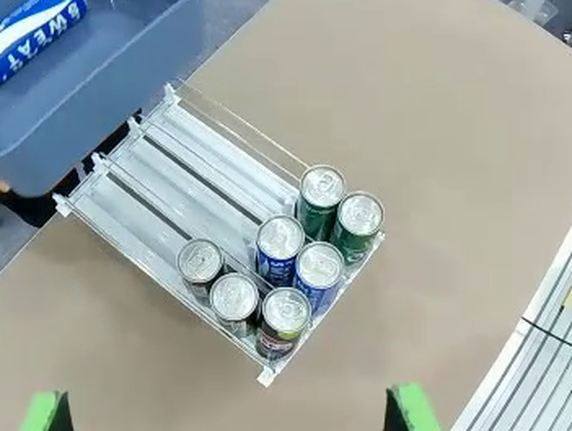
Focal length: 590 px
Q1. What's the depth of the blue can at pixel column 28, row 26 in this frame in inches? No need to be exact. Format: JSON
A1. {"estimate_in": 23}

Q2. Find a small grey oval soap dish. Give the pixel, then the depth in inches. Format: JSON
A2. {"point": null, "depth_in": null}

